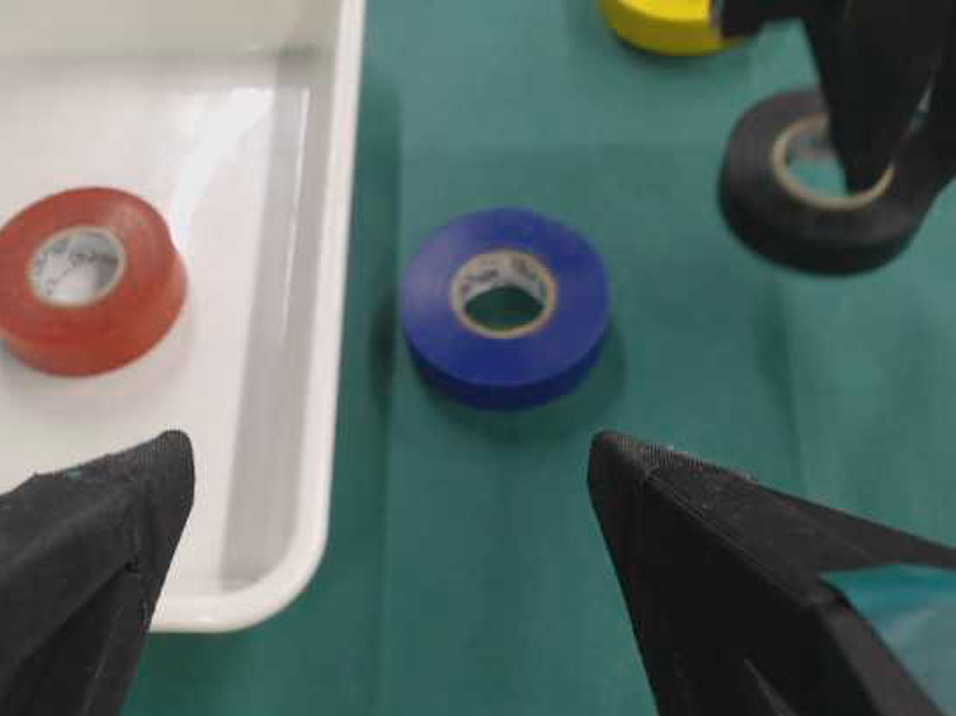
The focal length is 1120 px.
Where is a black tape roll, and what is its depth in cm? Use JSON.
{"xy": [798, 228], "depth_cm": 32.4}
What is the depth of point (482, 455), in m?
0.388
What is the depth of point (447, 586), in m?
0.368
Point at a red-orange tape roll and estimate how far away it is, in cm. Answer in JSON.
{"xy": [83, 281], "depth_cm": 43.1}
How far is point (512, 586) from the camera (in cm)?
36.5
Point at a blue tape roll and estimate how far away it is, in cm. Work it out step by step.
Pixel: (519, 369)
Opposite edges: (401, 309), (609, 309)
Size in pixels = 609 - 401 = 208 px
True size ≈ 7.3 cm
Depth = focal length · true size / size in pixels = 1120 · 7.3 / 208 = 39.3 cm
